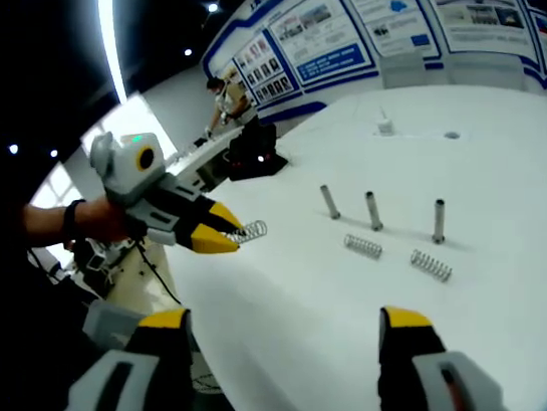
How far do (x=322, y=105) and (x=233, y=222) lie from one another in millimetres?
2841

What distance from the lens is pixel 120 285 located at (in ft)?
8.231

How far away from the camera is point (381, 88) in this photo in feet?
5.906

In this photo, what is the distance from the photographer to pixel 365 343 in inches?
6.05

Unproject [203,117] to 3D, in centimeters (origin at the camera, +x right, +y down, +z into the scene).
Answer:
(-155.4, -193.2, 415.8)

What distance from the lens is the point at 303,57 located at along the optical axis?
219.2 centimetres

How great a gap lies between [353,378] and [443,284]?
0.127 meters

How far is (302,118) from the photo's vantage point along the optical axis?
3.056 metres

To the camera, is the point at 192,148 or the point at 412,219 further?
the point at 192,148

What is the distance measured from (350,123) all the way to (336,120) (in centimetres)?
10.7

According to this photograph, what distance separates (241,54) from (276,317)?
377.6cm

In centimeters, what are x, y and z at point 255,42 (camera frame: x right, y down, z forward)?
(-31.3, -244.2, 246.9)

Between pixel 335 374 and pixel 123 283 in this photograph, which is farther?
pixel 123 283

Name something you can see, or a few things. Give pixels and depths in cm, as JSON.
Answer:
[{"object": "pins", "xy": [371, 210], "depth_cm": 24.2}, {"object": "loose springs", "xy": [363, 245], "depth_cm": 24.3}]

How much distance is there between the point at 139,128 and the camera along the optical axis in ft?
11.279

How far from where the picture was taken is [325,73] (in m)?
2.173

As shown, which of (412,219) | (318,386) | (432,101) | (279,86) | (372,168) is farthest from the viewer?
(279,86)

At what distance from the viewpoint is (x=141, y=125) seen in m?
3.449
